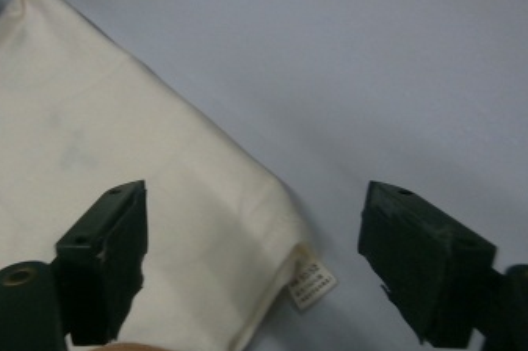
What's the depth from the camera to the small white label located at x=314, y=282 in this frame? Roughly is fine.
It's 0.14 m away.
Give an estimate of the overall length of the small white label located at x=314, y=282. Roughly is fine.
Somewhere around 0.02 m.
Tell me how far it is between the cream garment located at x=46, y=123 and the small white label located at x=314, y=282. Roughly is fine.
Approximately 0.17 m.
